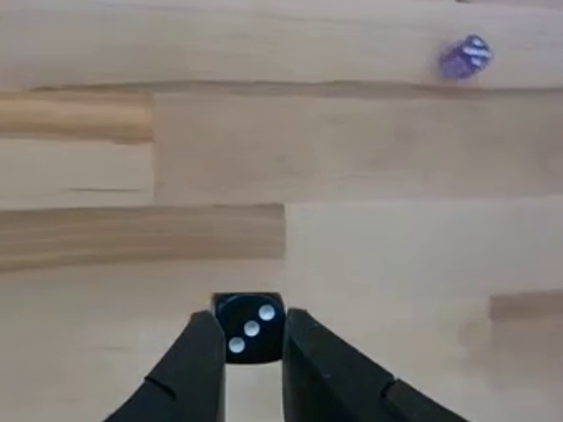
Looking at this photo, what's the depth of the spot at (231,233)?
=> 0.215 m
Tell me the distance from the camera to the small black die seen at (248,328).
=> 0.100 m
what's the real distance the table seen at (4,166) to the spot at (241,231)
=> 0.094 m
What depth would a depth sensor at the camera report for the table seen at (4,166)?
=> 0.187 m
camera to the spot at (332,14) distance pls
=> 0.236 m
